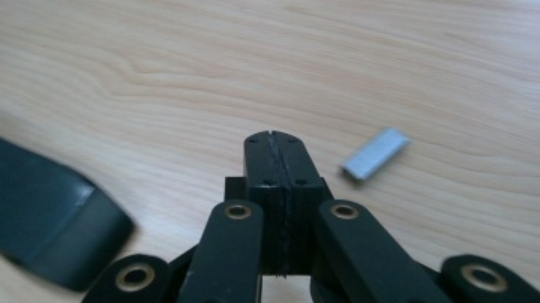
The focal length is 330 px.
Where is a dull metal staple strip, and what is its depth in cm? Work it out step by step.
Position in the image: (375, 153)
Edges: (366, 144), (383, 164)
Size in the image = sqrt((383 - 366)^2 + (164 - 144)^2) = 26 px
True size ≈ 1.3 cm
Distance = focal length * true size / size in the image = 330 * 1.3 / 26 = 16.5 cm
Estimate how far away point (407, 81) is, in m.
0.200
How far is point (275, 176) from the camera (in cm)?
7.9
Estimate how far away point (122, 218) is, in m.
0.156
